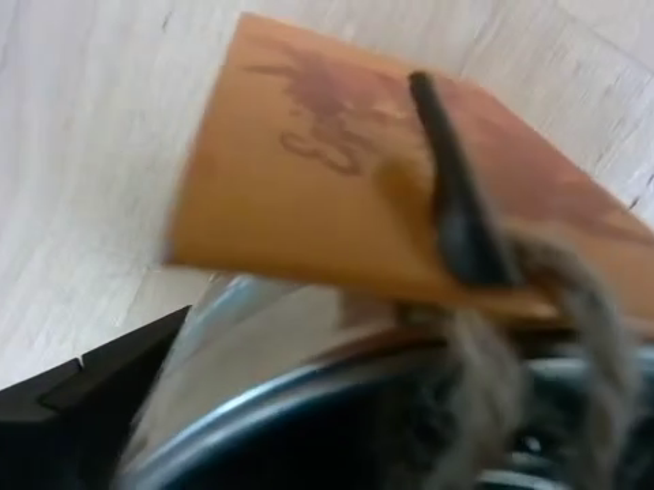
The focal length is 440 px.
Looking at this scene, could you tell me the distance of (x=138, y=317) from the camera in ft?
0.386

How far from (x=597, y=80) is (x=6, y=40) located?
13.6cm

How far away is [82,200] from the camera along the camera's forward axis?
0.350ft

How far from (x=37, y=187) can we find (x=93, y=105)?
0.025 metres

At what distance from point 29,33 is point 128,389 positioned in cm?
8.0

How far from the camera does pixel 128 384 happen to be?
72mm

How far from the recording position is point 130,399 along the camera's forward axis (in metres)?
0.073

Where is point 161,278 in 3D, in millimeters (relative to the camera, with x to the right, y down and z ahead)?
(-43, 9, 115)

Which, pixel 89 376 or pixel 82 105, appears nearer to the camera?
pixel 89 376

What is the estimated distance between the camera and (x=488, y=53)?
103 millimetres

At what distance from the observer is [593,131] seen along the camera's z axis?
111mm

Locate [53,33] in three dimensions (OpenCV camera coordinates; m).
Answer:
(-0.060, -0.046, 0.095)

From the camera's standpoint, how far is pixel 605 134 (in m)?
0.111

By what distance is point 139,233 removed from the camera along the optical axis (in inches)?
4.34

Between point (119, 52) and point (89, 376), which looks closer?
point (89, 376)

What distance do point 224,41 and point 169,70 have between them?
0.014 meters
